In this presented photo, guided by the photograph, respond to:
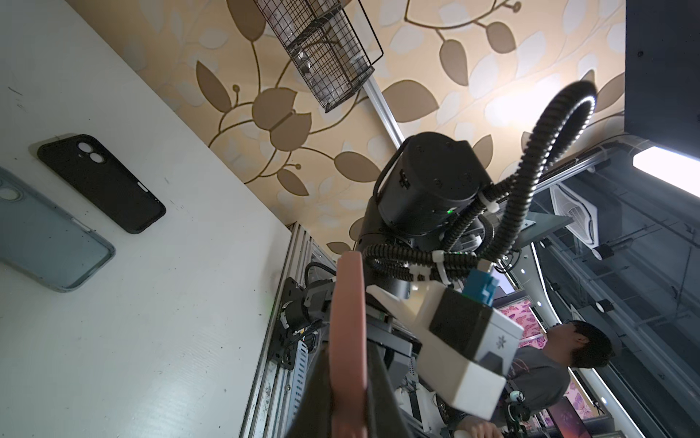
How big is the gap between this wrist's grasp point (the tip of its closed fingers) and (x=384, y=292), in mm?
90

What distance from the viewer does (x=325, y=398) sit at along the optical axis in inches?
2.59

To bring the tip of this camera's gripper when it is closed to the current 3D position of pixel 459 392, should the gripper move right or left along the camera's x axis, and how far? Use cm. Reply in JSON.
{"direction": "right", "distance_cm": 4.8}

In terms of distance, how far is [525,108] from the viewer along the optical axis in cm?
63.0

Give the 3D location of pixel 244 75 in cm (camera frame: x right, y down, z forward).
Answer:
(-25.4, -32.3, 58.6)

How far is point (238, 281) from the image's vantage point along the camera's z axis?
1.668 ft

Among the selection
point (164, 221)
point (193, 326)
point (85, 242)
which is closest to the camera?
point (85, 242)

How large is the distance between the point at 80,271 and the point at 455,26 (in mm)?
768

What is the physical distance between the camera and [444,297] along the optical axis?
12.9 centimetres

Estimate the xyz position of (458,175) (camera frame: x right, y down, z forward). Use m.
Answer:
(0.079, -0.030, 0.177)

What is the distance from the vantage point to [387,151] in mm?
691

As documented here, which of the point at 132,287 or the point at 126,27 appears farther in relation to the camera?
the point at 126,27

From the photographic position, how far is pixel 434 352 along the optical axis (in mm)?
119

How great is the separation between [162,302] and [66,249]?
0.127 metres

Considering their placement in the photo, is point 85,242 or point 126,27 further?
point 126,27

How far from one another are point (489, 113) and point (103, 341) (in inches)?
33.45

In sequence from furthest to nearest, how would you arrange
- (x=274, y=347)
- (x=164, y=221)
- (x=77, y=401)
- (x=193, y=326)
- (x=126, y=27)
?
1. (x=126, y=27)
2. (x=274, y=347)
3. (x=164, y=221)
4. (x=193, y=326)
5. (x=77, y=401)

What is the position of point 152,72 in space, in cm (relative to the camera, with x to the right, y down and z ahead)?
(-46.8, -32.5, 57.7)

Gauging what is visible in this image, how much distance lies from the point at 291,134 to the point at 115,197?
15.66 inches

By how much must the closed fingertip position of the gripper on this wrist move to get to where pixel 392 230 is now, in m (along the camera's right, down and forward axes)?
(0.040, -0.041, 0.124)

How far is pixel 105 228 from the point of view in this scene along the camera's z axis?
0.352 metres

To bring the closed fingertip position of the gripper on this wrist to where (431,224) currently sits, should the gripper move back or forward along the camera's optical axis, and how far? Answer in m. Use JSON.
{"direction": "forward", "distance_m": 0.095}

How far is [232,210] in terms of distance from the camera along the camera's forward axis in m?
0.582

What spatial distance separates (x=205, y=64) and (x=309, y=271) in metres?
0.566

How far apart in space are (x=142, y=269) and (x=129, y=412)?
0.172 m

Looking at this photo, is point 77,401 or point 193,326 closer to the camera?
point 77,401

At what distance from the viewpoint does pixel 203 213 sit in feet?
1.662
